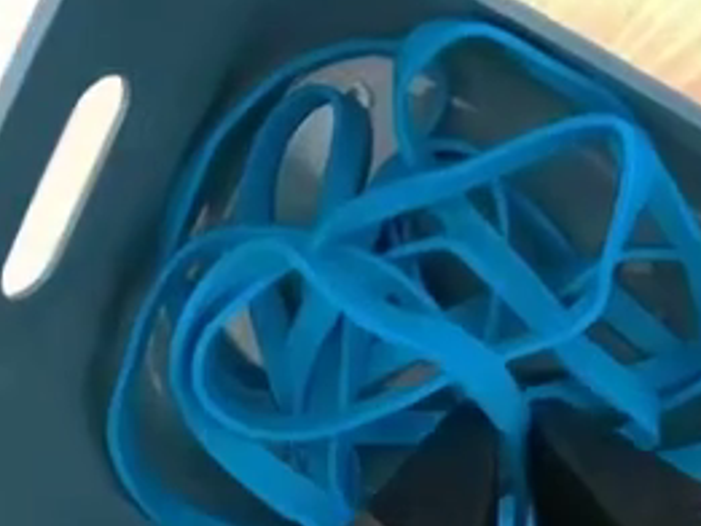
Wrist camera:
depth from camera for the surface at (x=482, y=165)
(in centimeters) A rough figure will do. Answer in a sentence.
Measured from the camera, the surface at (x=482, y=165) is 13 cm away.

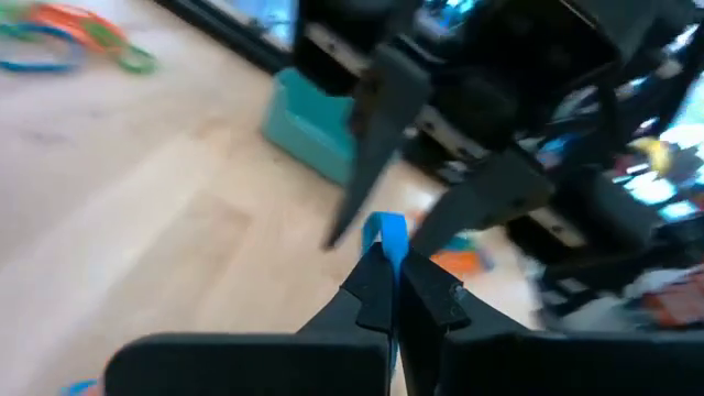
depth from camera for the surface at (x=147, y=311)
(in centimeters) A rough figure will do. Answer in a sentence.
Measured from the camera, the surface at (x=147, y=311) is 20 cm away.

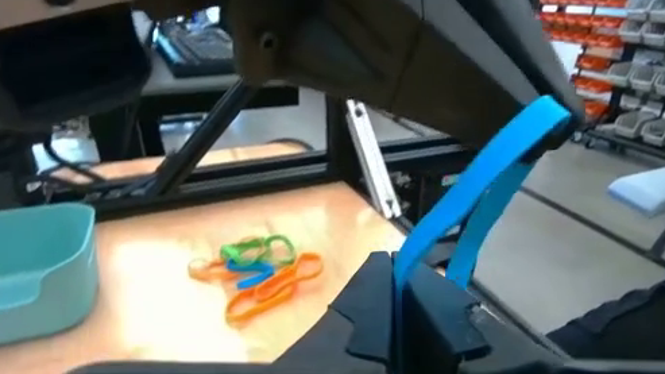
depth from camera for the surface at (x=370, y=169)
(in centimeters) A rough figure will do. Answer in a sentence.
Measured from the camera, the surface at (x=370, y=169) is 50 cm away.

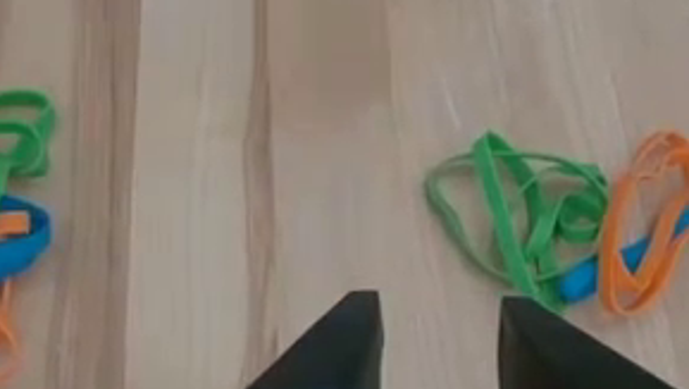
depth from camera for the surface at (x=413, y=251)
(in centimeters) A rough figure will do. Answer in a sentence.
Measured from the camera, the surface at (x=413, y=251) is 27 cm away.

